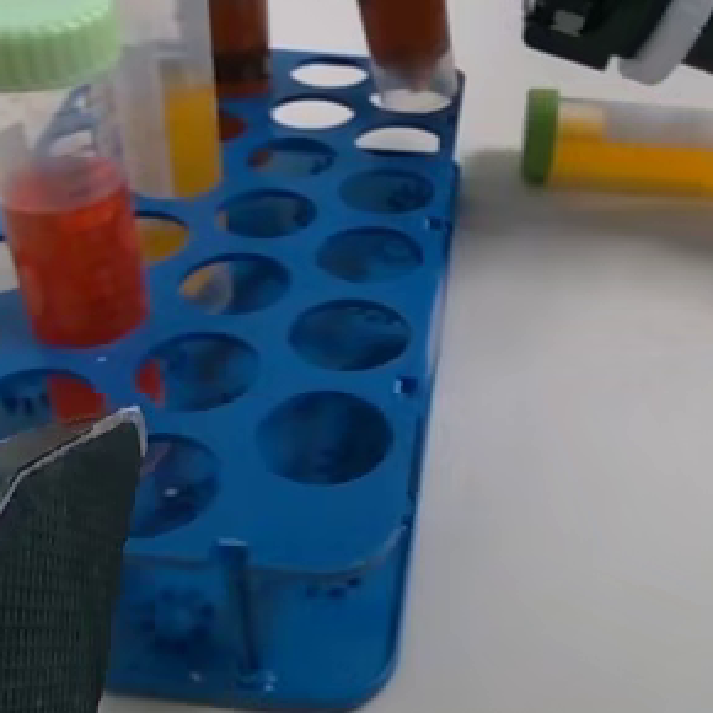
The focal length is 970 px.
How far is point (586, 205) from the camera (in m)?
0.362
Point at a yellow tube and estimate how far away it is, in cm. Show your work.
Position in the image: (674, 148)
Edge pixels: (665, 196), (675, 108)
Size in the image = √((675 − 665)² + (196 − 108)²) = 89 px
Actual size ≈ 3.3 cm
Depth = focal length × actual size / size in the image = 970 × 3.3 / 89 = 36.0 cm
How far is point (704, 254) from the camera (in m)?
0.336
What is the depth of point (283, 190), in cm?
27.9
